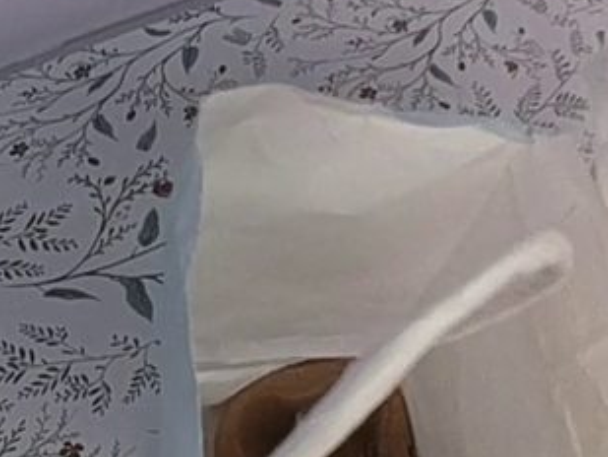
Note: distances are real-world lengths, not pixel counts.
the spot at pixel x=158, y=280 to the spot at pixel x=75, y=440 straight line: 0.122 m
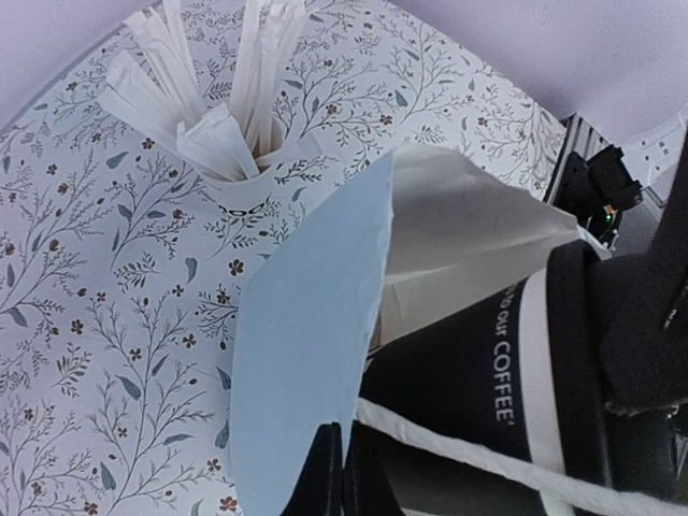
the spot at pixel x=341, y=449 to the spot at pixel x=343, y=464 straight line: 0.005 m
